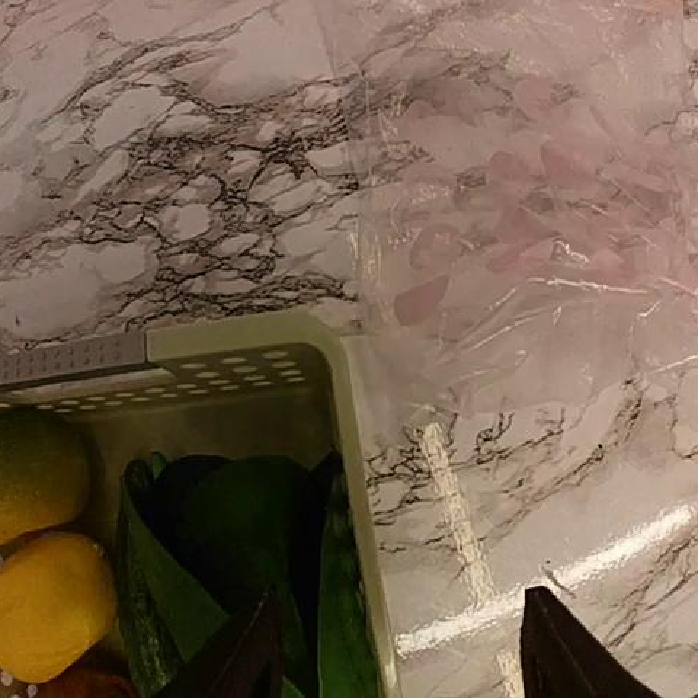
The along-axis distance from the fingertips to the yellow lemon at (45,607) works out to 3.3 cm.
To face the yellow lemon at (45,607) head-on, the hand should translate 15.0 cm left and 7.3 cm down.
